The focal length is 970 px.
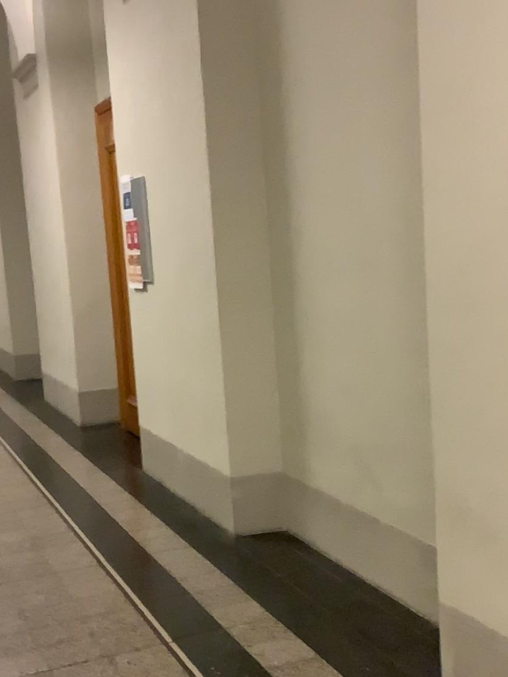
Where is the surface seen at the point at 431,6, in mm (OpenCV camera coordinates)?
(495, -926, 2709)

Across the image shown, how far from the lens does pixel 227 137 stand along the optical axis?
15.0 feet

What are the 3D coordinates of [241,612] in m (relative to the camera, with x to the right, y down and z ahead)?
(-0.05, 1.06, 3.72)

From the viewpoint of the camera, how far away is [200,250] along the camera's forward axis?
15.7 feet

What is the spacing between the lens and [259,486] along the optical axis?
466 cm

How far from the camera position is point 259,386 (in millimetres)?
4625

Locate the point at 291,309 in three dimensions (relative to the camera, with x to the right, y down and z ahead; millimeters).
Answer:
(172, -134, 4482)

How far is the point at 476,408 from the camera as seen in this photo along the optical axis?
272 centimetres

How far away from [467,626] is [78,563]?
2117 millimetres

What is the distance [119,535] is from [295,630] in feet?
5.06

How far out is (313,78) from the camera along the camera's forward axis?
13.4 feet

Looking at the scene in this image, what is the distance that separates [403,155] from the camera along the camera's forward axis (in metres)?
3.47

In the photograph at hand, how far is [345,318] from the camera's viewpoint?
13.0 feet

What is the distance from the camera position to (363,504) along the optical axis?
13.0ft
